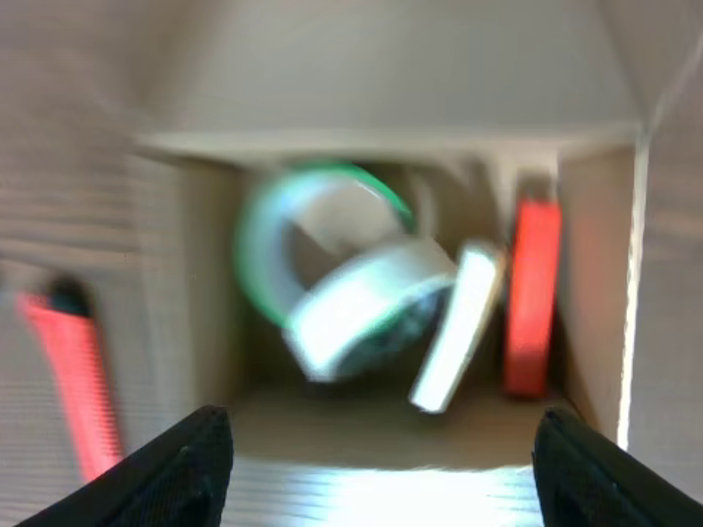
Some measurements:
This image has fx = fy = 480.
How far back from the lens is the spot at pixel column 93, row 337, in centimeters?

31.4

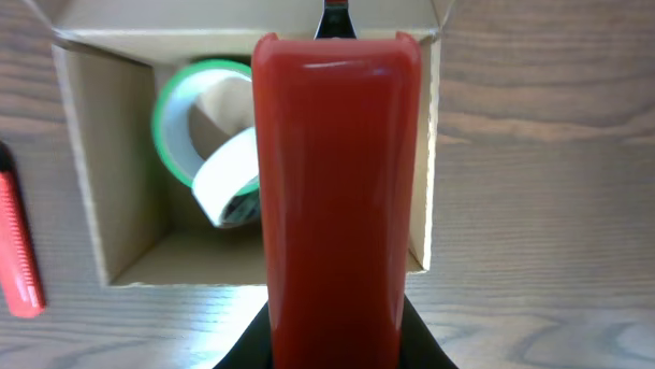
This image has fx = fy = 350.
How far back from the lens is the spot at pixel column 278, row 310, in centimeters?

6.2

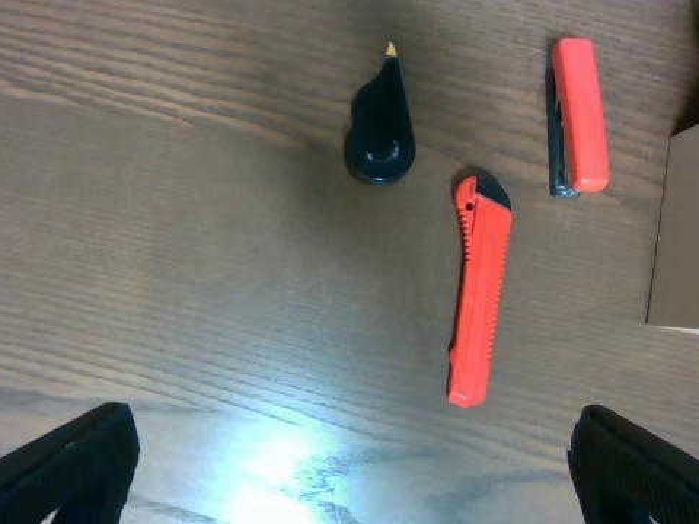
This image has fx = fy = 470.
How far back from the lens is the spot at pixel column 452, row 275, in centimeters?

31.8

